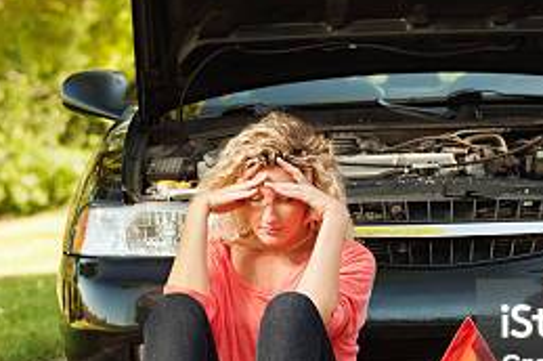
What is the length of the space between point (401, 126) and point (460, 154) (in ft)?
1.19

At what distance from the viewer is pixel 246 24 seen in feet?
24.8

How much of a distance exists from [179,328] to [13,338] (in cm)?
463

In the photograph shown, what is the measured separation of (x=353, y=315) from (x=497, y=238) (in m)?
0.60

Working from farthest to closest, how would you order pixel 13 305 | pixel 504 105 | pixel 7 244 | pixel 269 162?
pixel 7 244
pixel 13 305
pixel 504 105
pixel 269 162

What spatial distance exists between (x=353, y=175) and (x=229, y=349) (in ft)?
2.78

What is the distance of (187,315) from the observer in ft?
17.8

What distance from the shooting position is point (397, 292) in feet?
19.8

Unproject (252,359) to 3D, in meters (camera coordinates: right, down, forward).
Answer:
(-0.05, 0.48, 5.66)

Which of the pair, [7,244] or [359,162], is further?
[7,244]

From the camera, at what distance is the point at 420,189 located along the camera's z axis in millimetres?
6132

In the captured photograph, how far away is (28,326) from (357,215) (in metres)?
4.96

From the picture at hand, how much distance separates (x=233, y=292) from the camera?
18.7 ft

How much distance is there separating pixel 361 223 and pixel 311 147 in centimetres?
49

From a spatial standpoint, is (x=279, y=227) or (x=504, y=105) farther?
(x=504, y=105)

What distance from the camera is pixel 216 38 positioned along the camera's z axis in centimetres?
750

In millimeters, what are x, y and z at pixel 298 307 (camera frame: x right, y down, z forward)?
(69, 323, 5347)

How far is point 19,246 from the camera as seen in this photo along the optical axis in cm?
2445

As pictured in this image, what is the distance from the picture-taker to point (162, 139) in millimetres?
6780

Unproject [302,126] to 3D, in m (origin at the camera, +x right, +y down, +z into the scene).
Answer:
(0.09, -0.15, 5.74)

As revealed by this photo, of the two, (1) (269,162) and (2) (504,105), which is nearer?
(1) (269,162)

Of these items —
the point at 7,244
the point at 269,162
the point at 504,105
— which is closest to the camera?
the point at 269,162

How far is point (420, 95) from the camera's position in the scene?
729cm
